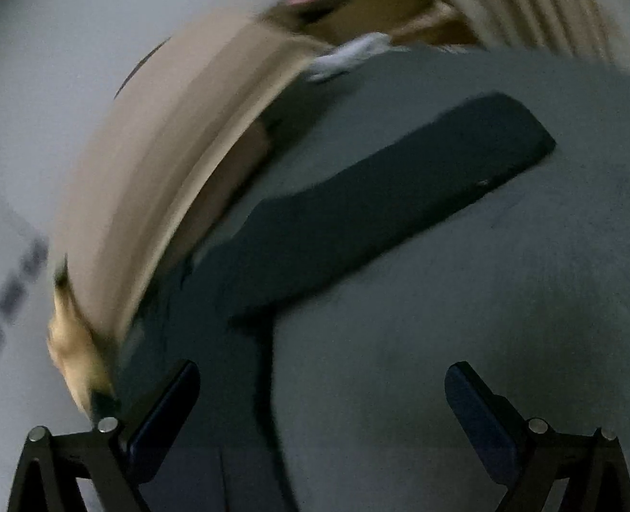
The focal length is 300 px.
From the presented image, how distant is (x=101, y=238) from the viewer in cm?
61.0

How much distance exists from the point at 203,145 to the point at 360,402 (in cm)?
54.4

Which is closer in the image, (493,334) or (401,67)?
(493,334)

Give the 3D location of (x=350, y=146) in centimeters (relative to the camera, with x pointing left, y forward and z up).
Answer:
(-5.2, 40.4, 16.0)

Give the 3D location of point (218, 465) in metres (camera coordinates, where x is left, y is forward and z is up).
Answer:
(0.097, 0.224, -0.207)

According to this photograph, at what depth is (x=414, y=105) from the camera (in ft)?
1.193

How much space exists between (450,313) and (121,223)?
0.703 metres

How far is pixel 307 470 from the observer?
17.4 cm

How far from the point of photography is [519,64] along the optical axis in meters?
0.263

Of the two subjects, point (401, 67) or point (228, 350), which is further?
point (401, 67)

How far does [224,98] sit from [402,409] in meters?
0.570

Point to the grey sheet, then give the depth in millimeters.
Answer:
[507,321], 148 millimeters

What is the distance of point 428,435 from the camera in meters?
0.140

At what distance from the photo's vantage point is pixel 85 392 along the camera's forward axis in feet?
1.766

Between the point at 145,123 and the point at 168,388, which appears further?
the point at 145,123

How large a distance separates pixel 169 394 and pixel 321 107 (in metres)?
0.661

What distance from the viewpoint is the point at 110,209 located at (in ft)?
1.907

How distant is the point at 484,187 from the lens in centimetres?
20.4
